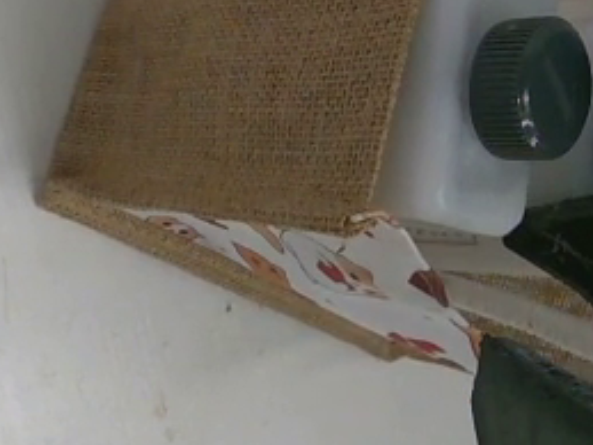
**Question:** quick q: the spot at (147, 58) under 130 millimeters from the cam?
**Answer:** nope

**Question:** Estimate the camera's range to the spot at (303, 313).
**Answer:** 413 millimeters

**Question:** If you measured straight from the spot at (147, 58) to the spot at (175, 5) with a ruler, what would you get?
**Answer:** 20 millimeters

